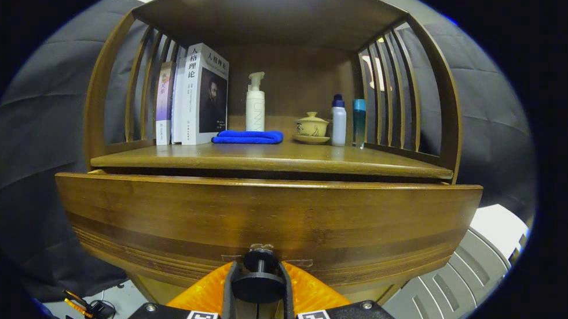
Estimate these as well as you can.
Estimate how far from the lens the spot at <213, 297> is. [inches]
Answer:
2.7 in.
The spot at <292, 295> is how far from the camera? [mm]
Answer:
76 mm.
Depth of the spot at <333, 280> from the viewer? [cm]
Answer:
13.5 cm.
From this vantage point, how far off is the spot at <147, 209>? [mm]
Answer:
116 mm.
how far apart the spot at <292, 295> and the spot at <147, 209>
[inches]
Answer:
5.0 in.
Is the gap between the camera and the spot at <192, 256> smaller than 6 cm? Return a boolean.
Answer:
False
